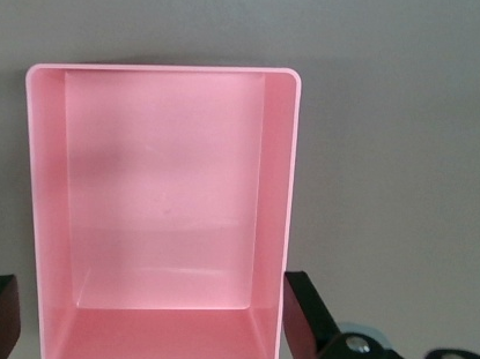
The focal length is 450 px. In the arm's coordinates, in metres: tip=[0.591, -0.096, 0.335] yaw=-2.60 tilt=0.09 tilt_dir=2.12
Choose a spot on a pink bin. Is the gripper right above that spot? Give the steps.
Pink bin: at (45, 219)
Spot straight below the gripper: (167, 109)
Gap right in the picture ≈ -0.122 m
Gap up in the picture ≈ -0.097 m
Picture right, in the arm's axes = (cos(yaw), sin(yaw)) = (cos(-2.60), sin(-2.60)) = (-0.857, -0.516)
Picture up, in the arm's axes = (-sin(yaw), cos(yaw)) = (0.516, -0.857)
Move = gap right × picture right + gap up × picture up = -0.122 × (-0.857, -0.516) + (-0.097) × (0.516, -0.857) = (0.055, 0.146) m
Target = tip + move = (0.591, -0.096) + (0.055, 0.146) = (0.646, 0.050) m
Distance to move = √(0.055² + 0.146²) = 0.156 m
Lined up (within 0.02 m)? 0.156 ≥ 0.02, so no
